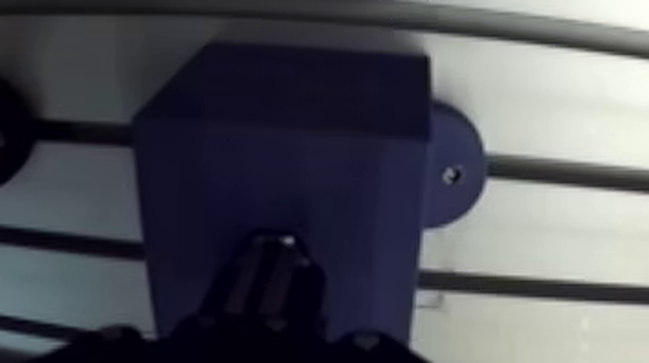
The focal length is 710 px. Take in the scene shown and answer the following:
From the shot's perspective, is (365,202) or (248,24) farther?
(248,24)

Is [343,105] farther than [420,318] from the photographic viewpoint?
No

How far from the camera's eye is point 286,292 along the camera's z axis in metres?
0.15

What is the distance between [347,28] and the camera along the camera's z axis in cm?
22.5

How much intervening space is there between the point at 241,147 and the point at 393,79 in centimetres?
5.4

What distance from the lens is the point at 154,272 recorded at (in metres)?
0.19

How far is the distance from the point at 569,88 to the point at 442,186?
0.05 m

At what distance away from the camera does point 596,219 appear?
24.3 cm

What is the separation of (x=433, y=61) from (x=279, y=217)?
0.08 metres

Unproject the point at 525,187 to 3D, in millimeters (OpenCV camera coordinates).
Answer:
(71, 2, 242)

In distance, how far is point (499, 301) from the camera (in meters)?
0.27

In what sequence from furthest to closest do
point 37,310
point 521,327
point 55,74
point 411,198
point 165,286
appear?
point 37,310
point 521,327
point 55,74
point 165,286
point 411,198

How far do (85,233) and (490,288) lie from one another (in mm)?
164

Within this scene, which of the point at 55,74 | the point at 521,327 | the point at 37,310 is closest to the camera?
the point at 55,74

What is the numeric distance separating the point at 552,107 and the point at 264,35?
0.324 feet

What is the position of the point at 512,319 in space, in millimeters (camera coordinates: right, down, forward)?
(74, 55, 268)

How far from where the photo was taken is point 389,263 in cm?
17.9

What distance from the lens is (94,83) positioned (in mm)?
245

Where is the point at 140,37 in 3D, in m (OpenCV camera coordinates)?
(-0.065, -0.050, 0.235)

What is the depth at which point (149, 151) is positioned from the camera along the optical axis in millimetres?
174

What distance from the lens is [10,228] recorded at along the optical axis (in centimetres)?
28.7

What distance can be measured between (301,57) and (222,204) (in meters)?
0.06
